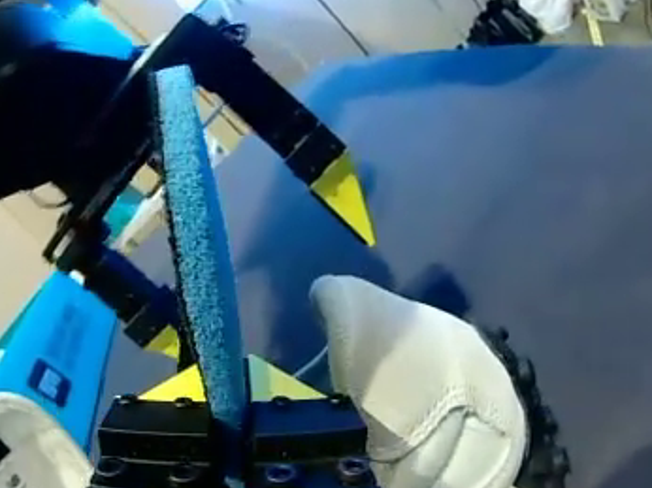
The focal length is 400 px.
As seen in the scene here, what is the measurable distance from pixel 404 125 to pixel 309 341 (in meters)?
0.249

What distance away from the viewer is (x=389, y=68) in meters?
0.557

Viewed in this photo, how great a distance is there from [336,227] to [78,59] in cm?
29.1

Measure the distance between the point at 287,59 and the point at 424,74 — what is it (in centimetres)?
170.8

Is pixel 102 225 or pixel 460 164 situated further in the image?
pixel 460 164

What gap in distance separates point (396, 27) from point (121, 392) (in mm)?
2166

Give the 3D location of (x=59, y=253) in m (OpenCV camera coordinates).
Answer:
(-0.123, 0.007, 0.157)

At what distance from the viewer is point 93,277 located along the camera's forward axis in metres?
0.157

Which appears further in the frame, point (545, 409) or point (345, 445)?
point (545, 409)

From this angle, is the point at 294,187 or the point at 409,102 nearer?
the point at 409,102

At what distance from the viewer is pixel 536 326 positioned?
175 mm

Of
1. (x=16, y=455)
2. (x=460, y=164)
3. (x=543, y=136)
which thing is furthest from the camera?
(x=460, y=164)

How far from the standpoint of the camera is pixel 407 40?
2.007m

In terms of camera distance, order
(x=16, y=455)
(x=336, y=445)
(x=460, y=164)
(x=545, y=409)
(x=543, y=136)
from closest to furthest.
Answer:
(x=336, y=445)
(x=16, y=455)
(x=545, y=409)
(x=543, y=136)
(x=460, y=164)

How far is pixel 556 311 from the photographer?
0.172 metres

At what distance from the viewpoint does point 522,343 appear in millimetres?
175

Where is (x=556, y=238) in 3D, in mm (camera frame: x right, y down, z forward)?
(131, 0, 197)

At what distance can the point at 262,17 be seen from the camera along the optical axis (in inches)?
71.29

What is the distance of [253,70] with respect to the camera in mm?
134

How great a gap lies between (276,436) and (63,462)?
119 millimetres

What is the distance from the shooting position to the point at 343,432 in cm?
7.6

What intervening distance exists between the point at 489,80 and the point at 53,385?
0.594 m

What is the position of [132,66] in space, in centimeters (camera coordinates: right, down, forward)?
(-6.8, -6.5, 12.2)
